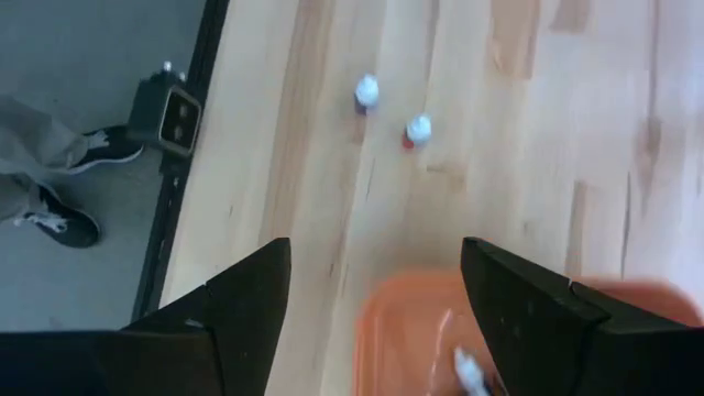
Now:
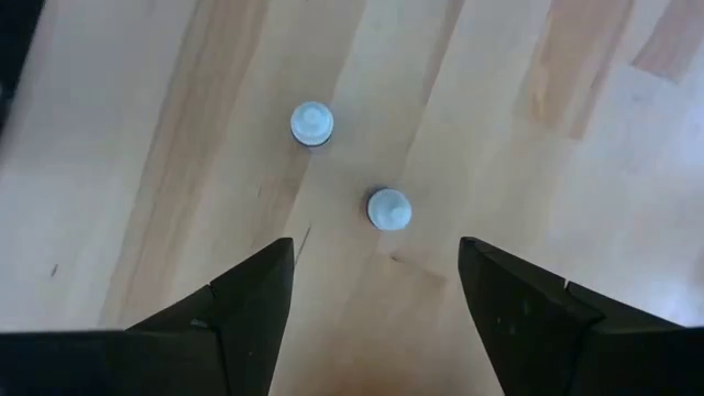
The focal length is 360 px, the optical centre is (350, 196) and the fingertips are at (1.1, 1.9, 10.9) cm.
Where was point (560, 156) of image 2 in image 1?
[519, 92]
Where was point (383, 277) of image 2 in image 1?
[423, 184]
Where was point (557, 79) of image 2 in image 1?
[505, 47]
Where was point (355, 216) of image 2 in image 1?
[400, 147]
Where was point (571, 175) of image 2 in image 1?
[530, 101]
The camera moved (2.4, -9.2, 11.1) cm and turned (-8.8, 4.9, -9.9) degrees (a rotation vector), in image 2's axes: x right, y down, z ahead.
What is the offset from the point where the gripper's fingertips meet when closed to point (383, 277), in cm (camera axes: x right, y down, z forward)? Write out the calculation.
In image 1: (423, 184)
Lens distortion: small
Corrected for the turn = (423, 184) rotated by (8.8, -4.9, 9.9) degrees = (398, 139)
Disparity in y = 139 - 277 = -138 px
Pixels from centre = 139 - 196 = -57 px
Depth = (focal length * move down - pixels from centre * move ahead) / disparity = (360 * (-9.2) - (-57) * 11.1) / (-138) = (-3312 - (-632.7)) / (-138) = -2679.3 / (-138) = 19.4 cm
Right of the camera = (x - centre x) * depth / focal length = (383 - 350) * 19.4 / 360 = 1.8 cm
Down from the camera = (y - centre y) * depth / focal length = (277 - 196) * 19.4 / 360 = 4.4 cm
From the fingertips = (right, down, depth) - fingertips = (1.8, 4.4, 19.4) - (1.1, 1.9, 10.9) = (0.7, 2.5, 8.5) cm
Between the fingers? no
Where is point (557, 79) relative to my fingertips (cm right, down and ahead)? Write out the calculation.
In image 1: (505, 47)
Lens distortion: small
Corrected for the turn = (505, 47) rotated by (8.8, -4.9, 9.9) degrees = (508, 13)
Disparity in y = 13 - 79 = -66 px
Pixels from centre = 13 - 196 = -183 px
Depth = (focal length * move down - pixels from centre * move ahead) / disparity = (360 * (-9.2) - (-183) * 11.1) / (-66) = (-3312 - (-2031.3)) / (-66) = -1280.7 / (-66) = 19.4 cm
Right of the camera: about 11.3 cm
Down from the camera: about -6.4 cm
From the fingertips = (right, down, depth) - fingertips = (11.3, -6.4, 19.4) - (1.1, 1.9, 10.9) = (10.2, -8.3, 8.5) cm
Between the fingers? no
